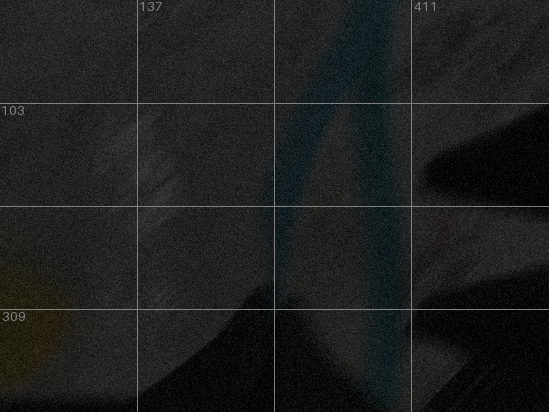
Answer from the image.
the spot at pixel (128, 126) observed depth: 13.4 inches
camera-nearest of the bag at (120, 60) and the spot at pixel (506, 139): the spot at pixel (506, 139)
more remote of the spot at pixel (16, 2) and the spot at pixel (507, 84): the spot at pixel (507, 84)
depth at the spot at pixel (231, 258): 14.2 inches
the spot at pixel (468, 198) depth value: 8.6 inches
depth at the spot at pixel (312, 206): 15.0 inches
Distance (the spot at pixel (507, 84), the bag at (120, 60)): 11.4 inches
